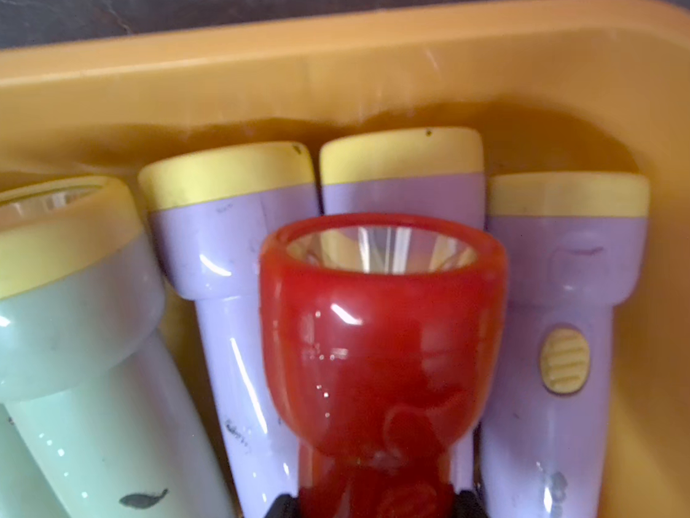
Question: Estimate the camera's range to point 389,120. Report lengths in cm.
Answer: Approx. 11.1 centimeters.

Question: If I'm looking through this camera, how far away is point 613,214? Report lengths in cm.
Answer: Approx. 10.1 centimeters.

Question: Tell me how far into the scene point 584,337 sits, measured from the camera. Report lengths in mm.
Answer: Approx. 108 millimeters.

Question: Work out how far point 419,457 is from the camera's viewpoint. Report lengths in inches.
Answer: Approx. 2.9 inches.

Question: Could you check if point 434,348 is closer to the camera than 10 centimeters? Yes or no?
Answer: Yes.

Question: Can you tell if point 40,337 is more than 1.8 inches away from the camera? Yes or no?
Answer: Yes.

